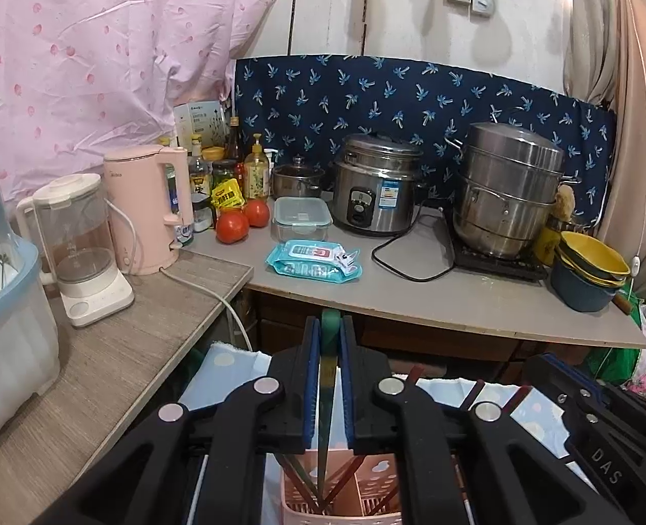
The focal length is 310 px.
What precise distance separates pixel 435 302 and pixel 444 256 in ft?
0.754

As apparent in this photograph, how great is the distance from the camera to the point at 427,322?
22.86 inches

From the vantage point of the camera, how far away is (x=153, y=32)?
0.573 metres

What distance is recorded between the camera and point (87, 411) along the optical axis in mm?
288

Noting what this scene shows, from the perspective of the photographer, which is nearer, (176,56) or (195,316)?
(195,316)

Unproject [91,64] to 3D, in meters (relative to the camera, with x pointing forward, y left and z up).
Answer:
(0.424, 0.499, 0.407)

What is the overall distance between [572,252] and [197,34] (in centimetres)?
121.3

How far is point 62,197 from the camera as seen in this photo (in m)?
0.350

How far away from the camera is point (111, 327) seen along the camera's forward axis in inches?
16.90

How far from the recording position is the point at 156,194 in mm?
528

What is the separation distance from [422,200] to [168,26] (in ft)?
3.452

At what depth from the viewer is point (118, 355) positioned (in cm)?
38.6

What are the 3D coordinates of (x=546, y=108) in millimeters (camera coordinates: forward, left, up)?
(773, -767, 515)

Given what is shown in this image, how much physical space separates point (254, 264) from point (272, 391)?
640mm

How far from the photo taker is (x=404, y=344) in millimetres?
746

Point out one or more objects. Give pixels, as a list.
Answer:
- green chopstick (328,402)
- pink slotted holder (344,519)

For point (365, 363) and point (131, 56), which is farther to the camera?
point (131, 56)
